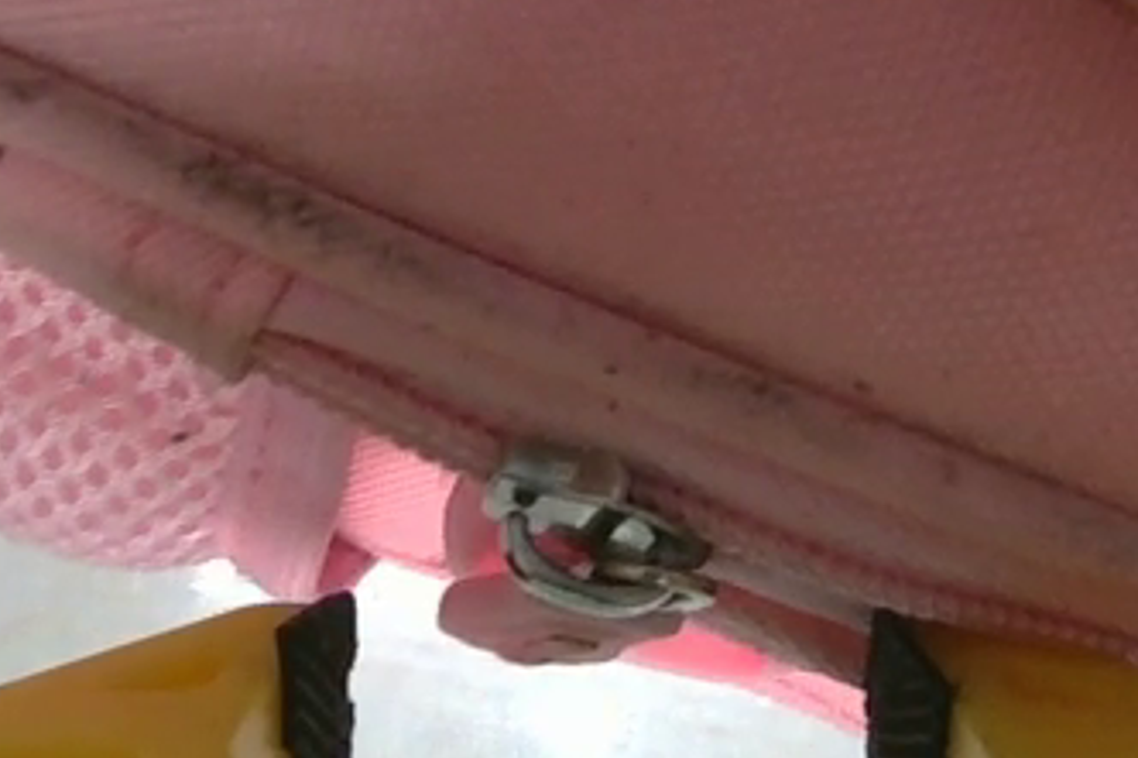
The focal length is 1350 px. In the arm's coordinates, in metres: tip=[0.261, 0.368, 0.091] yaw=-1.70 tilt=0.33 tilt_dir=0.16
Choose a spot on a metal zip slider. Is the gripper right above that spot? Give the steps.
Metal zip slider: at (591, 553)
Spot straight below the gripper: (615, 678)
Gap right in the picture ≈ 0.000 m
Gap up in the picture ≈ 0.015 m
Picture right, in the arm's axes = (cos(yaw), sin(yaw)) = (cos(-1.70), sin(-1.70)) = (-0.129, -0.992)
Picture up, in the arm's axes = (-sin(yaw), cos(yaw)) = (0.992, -0.129)
Move = gap right * picture right + gap up * picture up = 0.000 * (-0.129, -0.992) + 0.015 * (0.992, -0.129) = (0.015, -0.002) m
Goal = tip + move = (0.261, 0.368) + (0.015, -0.002) = (0.276, 0.366) m
Distance to move = sqrt(0.015^2 + (-0.002)^2) = 0.015 m
Lined up (within 0.02 m)? 0.015 < 0.02, so yes
